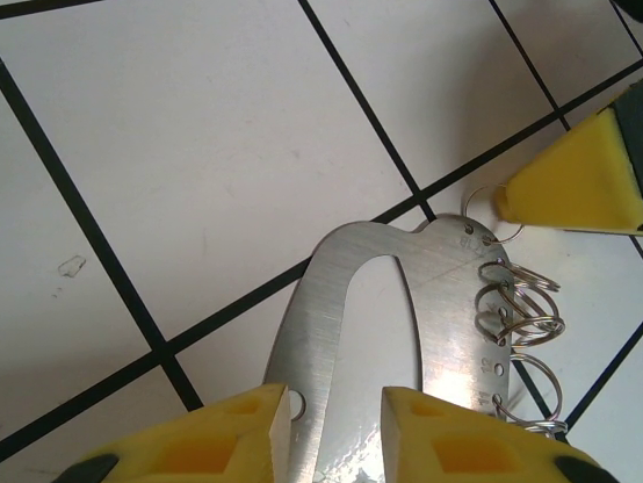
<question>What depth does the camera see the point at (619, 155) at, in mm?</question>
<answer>120 mm</answer>
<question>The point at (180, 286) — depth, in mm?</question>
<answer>124 mm</answer>
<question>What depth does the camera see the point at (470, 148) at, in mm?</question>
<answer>182 mm</answer>
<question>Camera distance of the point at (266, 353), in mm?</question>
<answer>129 mm</answer>
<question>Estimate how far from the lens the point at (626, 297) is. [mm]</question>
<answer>199 mm</answer>
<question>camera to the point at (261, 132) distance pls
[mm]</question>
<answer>145 mm</answer>
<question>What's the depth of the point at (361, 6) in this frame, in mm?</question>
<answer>177 mm</answer>
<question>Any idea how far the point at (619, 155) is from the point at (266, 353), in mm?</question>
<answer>109 mm</answer>
